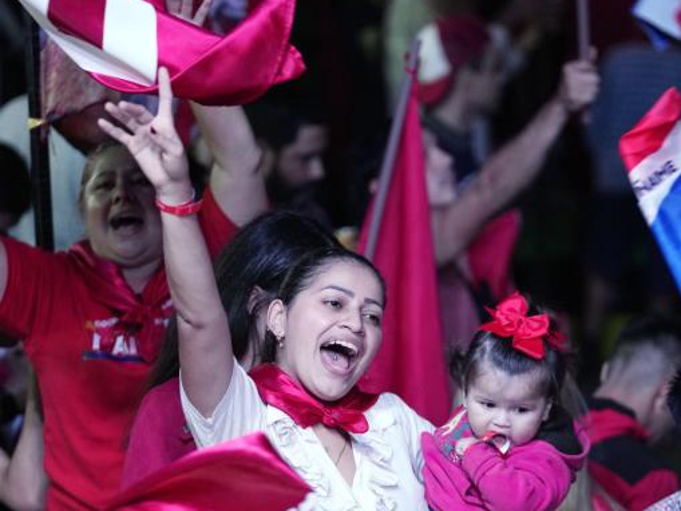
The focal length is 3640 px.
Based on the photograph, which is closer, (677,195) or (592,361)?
(677,195)

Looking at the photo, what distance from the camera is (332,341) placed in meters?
7.57

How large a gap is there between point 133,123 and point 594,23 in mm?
12366

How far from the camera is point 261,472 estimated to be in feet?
20.1

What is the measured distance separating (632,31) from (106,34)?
39.0ft

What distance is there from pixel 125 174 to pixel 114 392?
1.90 feet

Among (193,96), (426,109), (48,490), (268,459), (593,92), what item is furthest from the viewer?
(426,109)

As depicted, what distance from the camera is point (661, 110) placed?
796cm

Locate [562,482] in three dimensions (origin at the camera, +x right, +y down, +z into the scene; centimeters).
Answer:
(48, 49, 790)

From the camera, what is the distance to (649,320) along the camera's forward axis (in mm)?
11232

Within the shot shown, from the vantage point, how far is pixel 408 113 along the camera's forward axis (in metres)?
10.9

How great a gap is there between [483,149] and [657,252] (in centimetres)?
104

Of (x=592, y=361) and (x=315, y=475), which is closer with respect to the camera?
(x=315, y=475)

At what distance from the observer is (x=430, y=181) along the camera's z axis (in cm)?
1221

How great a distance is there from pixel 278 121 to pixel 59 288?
13.3ft

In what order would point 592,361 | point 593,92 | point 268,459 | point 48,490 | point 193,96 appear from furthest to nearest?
point 592,361 > point 593,92 > point 48,490 > point 193,96 > point 268,459

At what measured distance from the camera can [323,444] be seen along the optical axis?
7.66 m

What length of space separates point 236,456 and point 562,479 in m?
1.94

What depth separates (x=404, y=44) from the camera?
1866 cm

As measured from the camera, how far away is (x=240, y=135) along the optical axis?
29.7ft

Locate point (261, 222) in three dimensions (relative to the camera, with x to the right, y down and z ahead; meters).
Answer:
(-0.18, -0.07, 8.15)

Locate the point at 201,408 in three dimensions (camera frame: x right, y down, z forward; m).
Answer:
(-0.28, 0.30, 7.22)

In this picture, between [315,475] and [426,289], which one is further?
[426,289]
